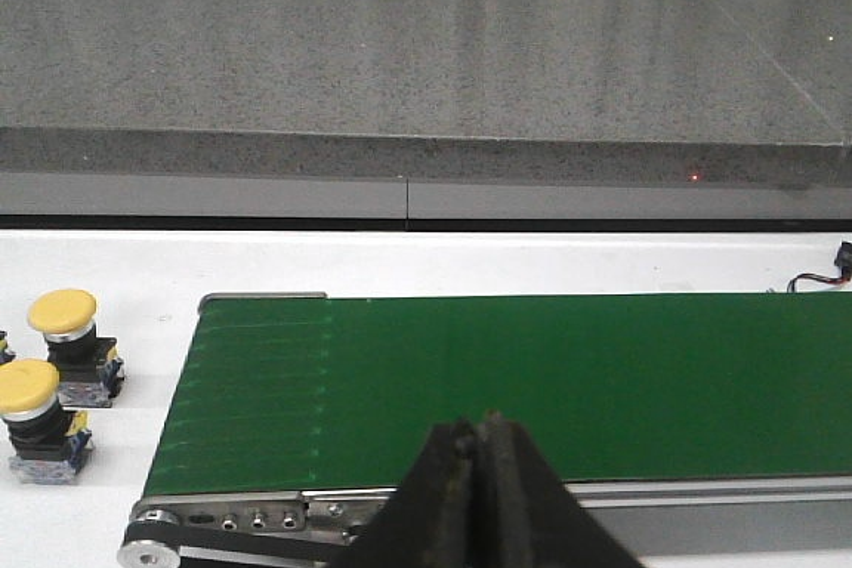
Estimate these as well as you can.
The approach-axis offset between the TCP and the yellow button near (61, 311) is 31.6 cm.
The horizontal offset in the image from the tool tip to the yellow button near (61, 311) is 24.2 cm to the left.
